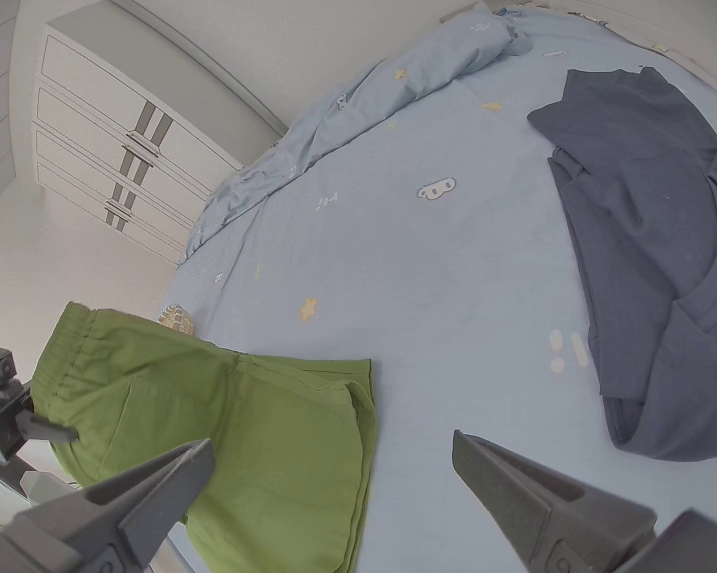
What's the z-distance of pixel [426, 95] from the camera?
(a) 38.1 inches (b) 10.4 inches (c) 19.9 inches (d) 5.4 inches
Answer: (c) 19.9 inches
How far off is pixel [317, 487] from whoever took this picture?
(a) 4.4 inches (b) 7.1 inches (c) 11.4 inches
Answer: (b) 7.1 inches
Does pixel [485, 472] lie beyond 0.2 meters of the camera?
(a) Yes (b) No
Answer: (b) No
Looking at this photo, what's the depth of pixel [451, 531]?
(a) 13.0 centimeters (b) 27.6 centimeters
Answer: (a) 13.0 centimeters
